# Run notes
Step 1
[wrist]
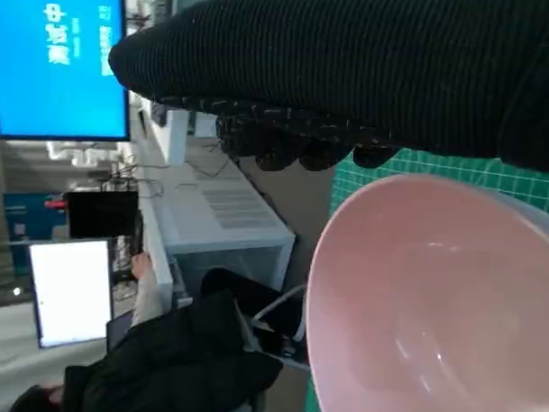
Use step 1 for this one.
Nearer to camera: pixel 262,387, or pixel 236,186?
Pixel 262,387

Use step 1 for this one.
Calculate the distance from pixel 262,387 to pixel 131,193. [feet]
Around 4.2 feet

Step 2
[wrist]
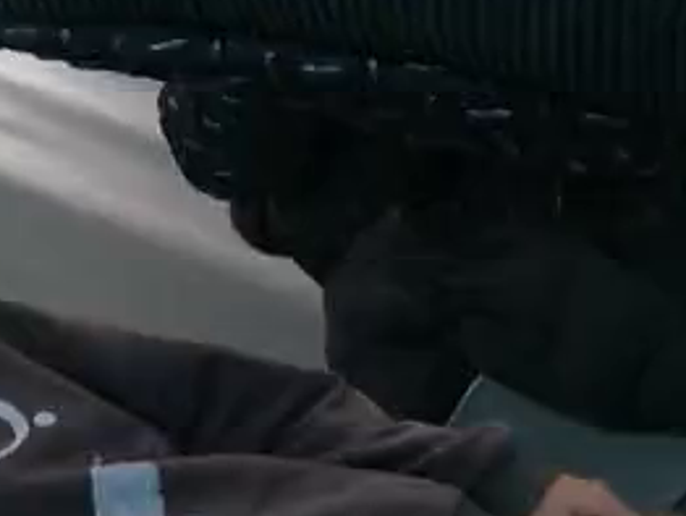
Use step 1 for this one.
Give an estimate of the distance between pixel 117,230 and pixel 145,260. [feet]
Around 2.1 feet

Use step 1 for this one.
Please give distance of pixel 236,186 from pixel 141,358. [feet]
Around 4.6 feet

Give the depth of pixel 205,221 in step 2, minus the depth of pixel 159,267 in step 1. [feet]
5.5 feet

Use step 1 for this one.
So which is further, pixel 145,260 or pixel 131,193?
Pixel 131,193

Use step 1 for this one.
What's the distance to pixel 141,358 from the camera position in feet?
Around 3.8 feet

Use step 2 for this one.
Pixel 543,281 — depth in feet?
Around 4.0 feet

